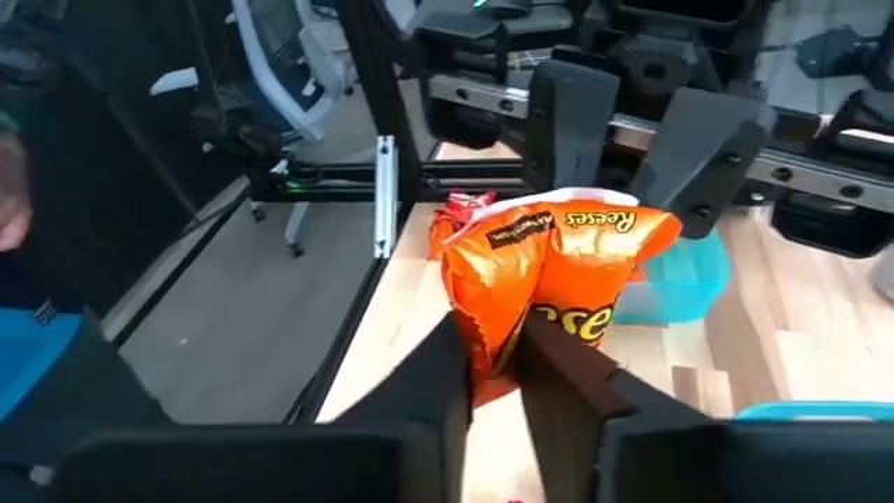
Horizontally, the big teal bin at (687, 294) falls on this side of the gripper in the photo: right
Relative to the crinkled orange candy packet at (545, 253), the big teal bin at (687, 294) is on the right in the image.
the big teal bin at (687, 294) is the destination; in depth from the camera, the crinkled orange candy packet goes farther
